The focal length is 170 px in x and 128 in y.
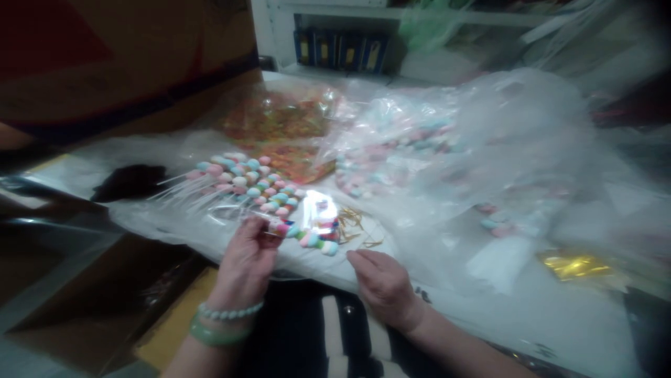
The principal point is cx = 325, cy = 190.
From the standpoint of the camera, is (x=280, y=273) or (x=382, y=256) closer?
(x=382, y=256)

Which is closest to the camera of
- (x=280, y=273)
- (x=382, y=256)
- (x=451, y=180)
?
(x=382, y=256)

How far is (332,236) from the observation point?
35.8cm

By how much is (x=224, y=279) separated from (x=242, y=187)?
232 millimetres

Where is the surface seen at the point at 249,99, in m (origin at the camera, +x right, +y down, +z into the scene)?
(-0.249, -0.395, 0.544)

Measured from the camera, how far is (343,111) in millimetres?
508

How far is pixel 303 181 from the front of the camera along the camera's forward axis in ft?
1.46

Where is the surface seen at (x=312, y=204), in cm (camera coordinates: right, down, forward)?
(-3.3, 4.3, 41.0)

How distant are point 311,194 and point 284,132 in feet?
1.11

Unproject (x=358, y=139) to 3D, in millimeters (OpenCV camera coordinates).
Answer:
(87, -184, 448)

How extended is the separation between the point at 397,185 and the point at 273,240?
0.26 meters

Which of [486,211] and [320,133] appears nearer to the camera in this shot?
[486,211]

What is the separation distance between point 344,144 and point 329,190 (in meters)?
0.17

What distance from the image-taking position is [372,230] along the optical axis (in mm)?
376

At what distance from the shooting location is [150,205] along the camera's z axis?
0.36m

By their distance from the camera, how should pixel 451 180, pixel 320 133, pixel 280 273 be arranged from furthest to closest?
pixel 320 133 → pixel 451 180 → pixel 280 273

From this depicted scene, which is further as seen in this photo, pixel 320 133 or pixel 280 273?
pixel 320 133

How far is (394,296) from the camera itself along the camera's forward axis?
201 millimetres

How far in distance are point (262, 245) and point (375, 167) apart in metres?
0.34

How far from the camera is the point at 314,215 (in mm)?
387

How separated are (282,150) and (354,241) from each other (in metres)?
0.40

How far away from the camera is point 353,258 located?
237 mm

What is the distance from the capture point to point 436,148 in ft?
1.38
